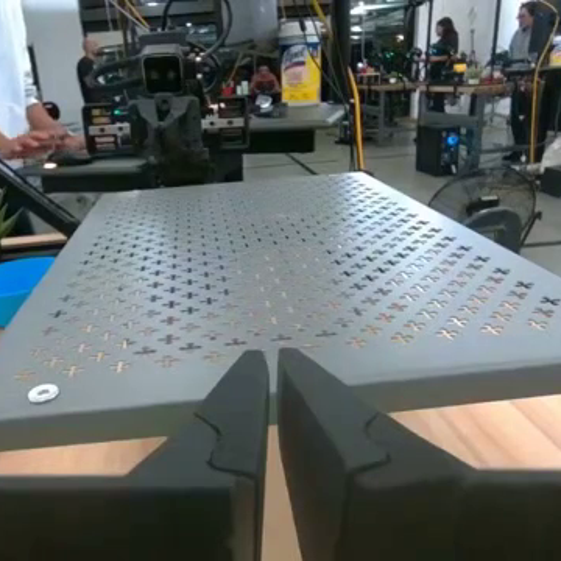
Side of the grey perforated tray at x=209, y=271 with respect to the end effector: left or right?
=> left
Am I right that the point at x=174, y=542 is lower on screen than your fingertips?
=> yes
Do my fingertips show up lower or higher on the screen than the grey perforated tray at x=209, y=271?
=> lower
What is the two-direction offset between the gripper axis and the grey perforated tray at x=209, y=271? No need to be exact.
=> left: 19 mm / down: 24 mm
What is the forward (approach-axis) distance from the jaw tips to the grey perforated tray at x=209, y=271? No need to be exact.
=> ~136 mm
